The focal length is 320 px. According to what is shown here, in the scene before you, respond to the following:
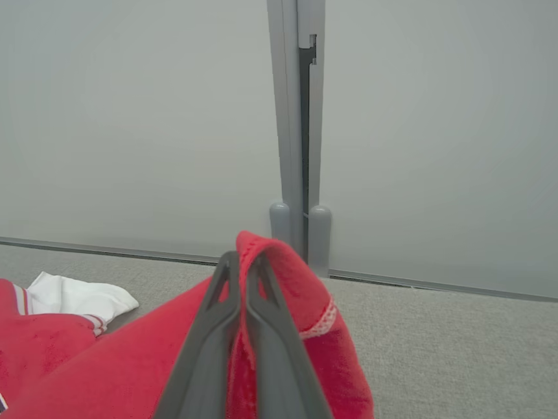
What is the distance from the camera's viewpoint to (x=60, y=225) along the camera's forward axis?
0.736 metres

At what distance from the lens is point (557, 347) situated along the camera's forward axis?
23.0cm

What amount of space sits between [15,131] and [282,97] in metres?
0.540

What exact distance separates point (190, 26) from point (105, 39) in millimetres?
138

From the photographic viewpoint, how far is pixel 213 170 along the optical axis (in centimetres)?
56.2

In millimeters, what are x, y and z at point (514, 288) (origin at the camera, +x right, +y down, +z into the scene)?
(399, 135, 583)

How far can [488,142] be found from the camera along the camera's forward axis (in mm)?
451

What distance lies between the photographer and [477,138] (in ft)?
1.477

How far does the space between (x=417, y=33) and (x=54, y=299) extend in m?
0.472

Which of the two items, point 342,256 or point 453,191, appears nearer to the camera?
point 453,191

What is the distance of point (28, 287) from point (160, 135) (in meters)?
0.327

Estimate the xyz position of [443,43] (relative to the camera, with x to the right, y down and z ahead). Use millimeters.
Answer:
(184, -187, 395)

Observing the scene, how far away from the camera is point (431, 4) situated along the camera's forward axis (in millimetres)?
375

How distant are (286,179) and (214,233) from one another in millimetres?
205

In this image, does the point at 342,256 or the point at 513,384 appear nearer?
the point at 513,384

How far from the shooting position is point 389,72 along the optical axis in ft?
1.392

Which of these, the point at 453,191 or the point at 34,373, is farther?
the point at 453,191

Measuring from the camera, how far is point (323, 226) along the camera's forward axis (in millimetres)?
580

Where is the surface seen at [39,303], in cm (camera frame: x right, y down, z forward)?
(-20.9, 8.1, 24.9)

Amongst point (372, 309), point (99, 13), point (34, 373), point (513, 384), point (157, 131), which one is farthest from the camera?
point (157, 131)

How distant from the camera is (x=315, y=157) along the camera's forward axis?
516mm

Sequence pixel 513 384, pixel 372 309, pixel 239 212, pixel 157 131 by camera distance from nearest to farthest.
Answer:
pixel 513 384, pixel 372 309, pixel 157 131, pixel 239 212

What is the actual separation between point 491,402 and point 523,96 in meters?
0.361
